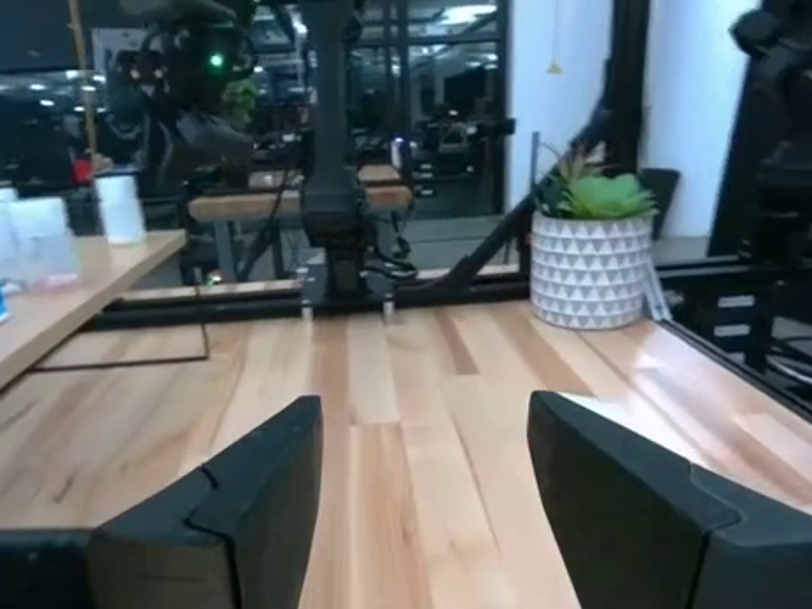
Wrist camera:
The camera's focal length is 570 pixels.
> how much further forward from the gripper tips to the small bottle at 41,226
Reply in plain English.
Counting only the direction the gripper points, the small bottle at 41,226 is ahead of the jaw tips by 27.8 centimeters.
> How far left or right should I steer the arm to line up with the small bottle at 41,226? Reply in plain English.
Relative to the jaws, the side-to-side position of the small bottle at 41,226 is 23.2 centimeters left.
